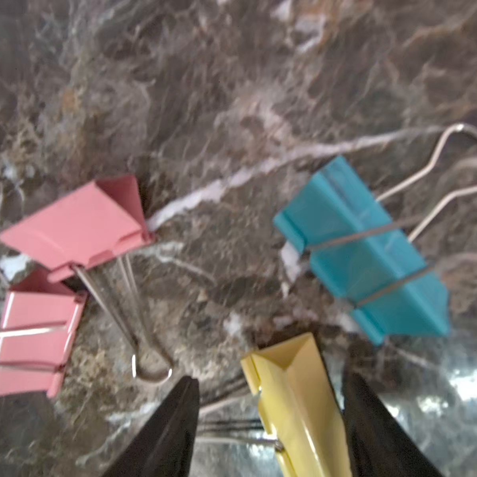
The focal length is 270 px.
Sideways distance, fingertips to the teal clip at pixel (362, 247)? In the left-right direction, the teal clip at pixel (362, 247) is displaced from the claw by 2.5 cm to the right.
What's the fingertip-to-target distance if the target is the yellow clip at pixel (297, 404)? The distance from the fingertips to the yellow clip at pixel (297, 404) is 1.3 cm.
